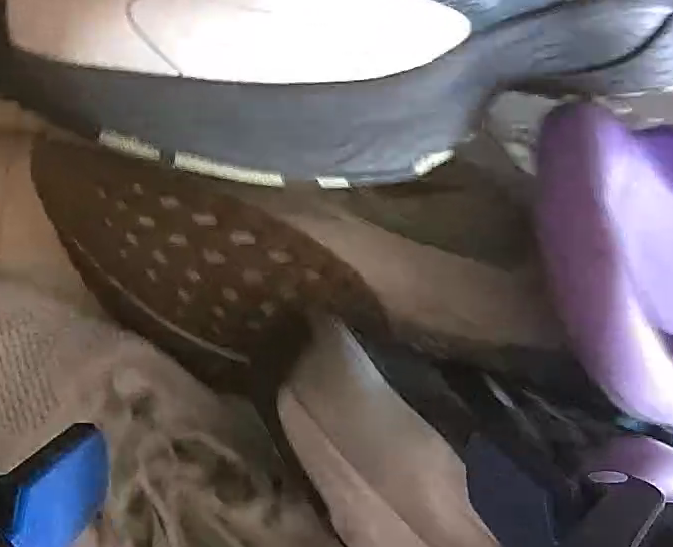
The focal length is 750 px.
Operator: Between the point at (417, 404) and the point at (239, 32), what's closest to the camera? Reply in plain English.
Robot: The point at (239, 32) is the nearer one.
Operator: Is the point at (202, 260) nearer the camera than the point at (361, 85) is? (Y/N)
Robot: N
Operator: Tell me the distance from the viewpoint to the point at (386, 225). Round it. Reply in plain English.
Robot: Around 8 inches.
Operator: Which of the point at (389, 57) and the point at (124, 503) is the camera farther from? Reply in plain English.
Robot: My answer is the point at (124, 503).
